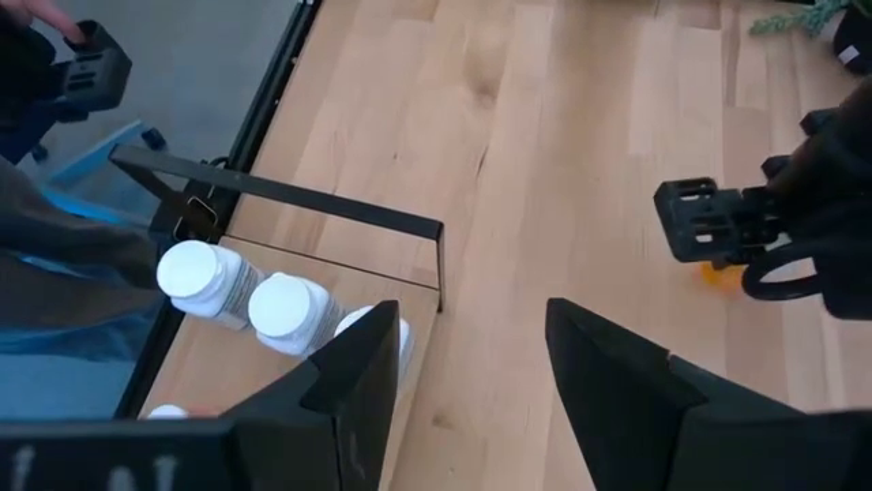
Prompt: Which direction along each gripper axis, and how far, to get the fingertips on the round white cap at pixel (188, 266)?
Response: left: 17.1 cm, down: 5.9 cm and forward: 16.7 cm

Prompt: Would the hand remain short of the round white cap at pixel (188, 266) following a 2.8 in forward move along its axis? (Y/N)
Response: Y

